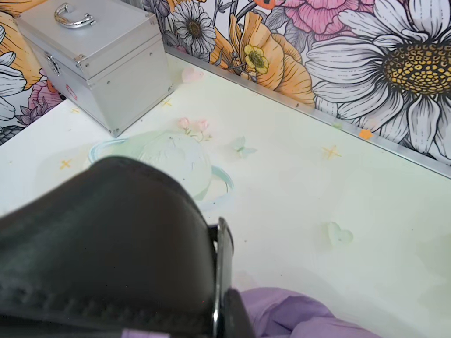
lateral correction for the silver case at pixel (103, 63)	left
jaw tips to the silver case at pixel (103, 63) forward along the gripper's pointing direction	40.2 centimeters
